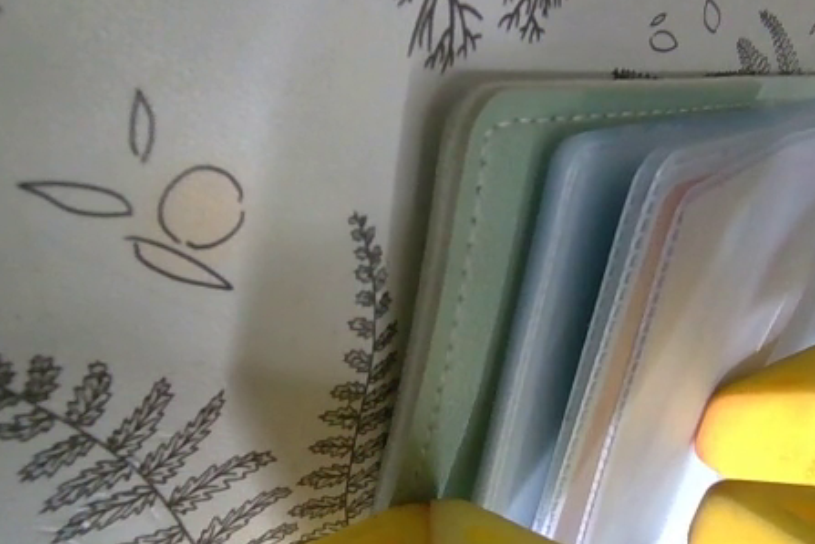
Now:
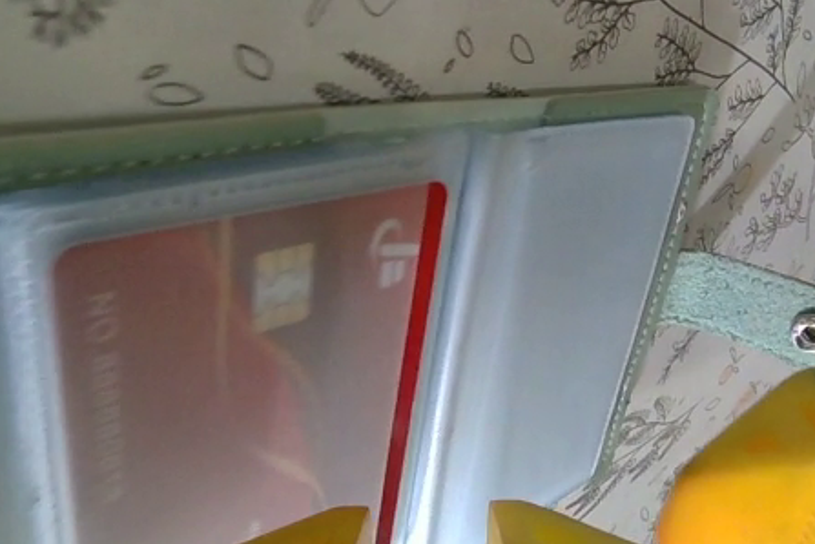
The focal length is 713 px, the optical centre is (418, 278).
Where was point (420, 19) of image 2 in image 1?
out of view
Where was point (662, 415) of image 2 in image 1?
out of view
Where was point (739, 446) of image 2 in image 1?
moved
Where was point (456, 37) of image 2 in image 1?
out of view
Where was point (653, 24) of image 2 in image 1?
out of view
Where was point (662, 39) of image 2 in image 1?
out of view
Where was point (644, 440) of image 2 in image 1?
out of view
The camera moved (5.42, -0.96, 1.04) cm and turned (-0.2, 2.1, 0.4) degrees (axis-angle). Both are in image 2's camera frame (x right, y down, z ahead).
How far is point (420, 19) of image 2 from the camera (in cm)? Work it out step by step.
Same point in image 1: out of view, so can't triangulate
Estimated depth ≈ 9.7 cm
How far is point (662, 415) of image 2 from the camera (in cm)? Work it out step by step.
Same point in image 1: out of view, so can't triangulate
Estimated depth ≈ 22.8 cm
